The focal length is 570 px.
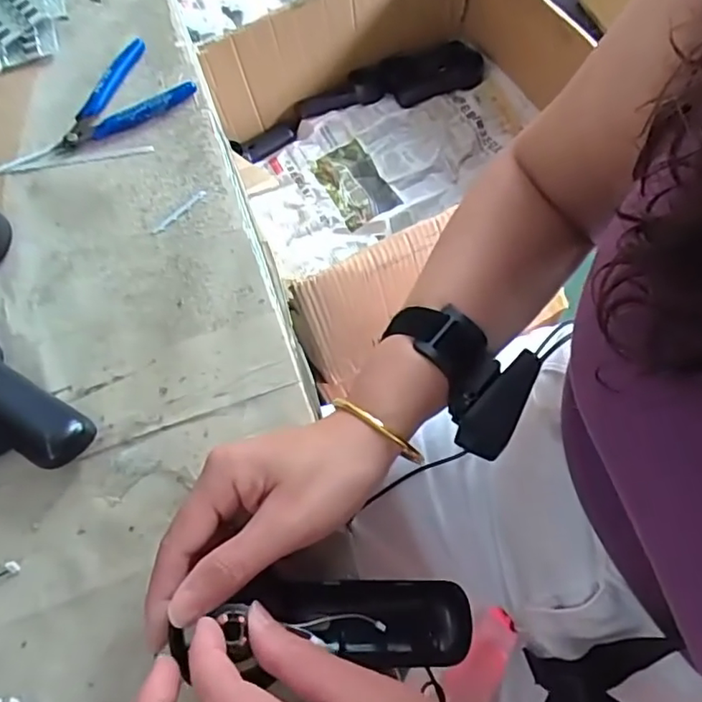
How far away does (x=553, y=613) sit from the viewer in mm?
358

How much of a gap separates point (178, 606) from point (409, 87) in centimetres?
89.0

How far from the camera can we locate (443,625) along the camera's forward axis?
0.304m

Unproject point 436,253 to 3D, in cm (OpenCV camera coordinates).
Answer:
(5.4, -6.2, 36.1)

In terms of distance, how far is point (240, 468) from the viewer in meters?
0.288

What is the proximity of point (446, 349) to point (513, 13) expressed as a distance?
2.678 ft

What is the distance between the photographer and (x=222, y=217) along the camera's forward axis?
0.435 m

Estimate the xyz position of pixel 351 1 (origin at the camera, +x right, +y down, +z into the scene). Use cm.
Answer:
(0.0, -51.3, 84.2)

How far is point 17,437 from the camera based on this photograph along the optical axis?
355mm

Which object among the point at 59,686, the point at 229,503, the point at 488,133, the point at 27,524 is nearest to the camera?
the point at 229,503

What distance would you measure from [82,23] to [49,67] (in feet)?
0.189

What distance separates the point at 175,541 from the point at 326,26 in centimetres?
80.0

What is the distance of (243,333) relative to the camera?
0.398 meters

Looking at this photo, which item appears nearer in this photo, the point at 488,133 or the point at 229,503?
the point at 229,503

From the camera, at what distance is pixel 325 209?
87.7 centimetres

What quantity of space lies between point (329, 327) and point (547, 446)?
36.0cm

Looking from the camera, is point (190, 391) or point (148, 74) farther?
point (148, 74)

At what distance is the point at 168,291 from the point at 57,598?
210mm

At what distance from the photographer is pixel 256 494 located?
0.944ft

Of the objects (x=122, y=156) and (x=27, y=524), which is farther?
(x=122, y=156)

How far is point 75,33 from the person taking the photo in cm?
52.9

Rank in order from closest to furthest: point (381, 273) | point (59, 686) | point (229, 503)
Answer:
point (229, 503), point (59, 686), point (381, 273)

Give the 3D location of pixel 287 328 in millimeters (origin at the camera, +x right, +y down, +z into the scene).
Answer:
(-45, -16, 401)
